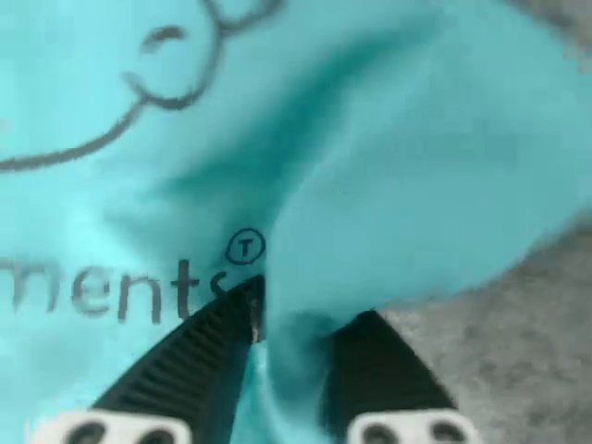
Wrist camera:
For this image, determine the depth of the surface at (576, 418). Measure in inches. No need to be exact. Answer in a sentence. The depth of the surface at (576, 418) is 5 in.
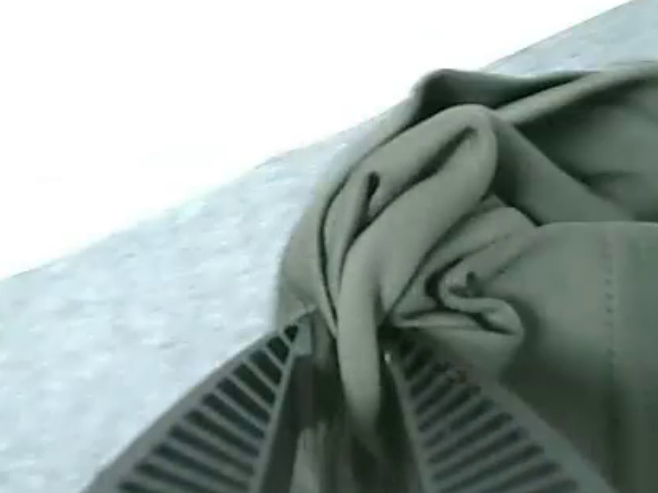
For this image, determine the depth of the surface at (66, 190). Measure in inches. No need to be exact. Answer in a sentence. The depth of the surface at (66, 190) is 22 in.
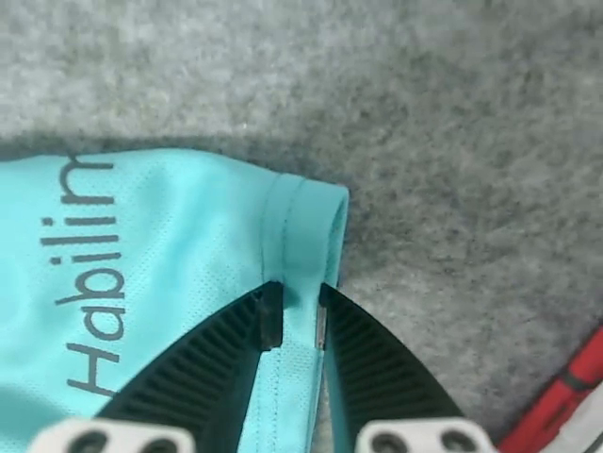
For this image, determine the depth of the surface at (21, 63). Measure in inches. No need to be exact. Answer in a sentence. The depth of the surface at (21, 63) is 4 in.
